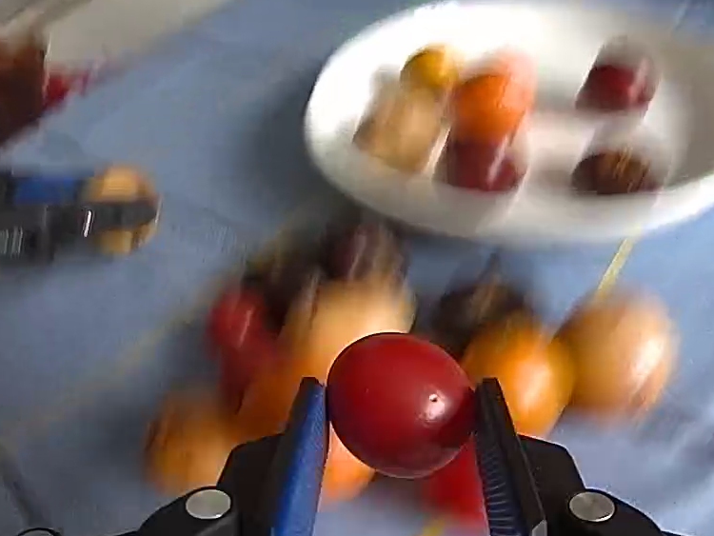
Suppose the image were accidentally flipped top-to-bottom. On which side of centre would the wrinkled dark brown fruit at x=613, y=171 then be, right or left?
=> right
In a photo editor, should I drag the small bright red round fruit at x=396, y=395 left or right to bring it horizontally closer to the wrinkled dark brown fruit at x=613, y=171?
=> right
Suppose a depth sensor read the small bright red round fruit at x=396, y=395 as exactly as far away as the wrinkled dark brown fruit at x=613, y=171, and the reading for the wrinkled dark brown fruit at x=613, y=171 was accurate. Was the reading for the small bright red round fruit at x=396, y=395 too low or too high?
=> too high
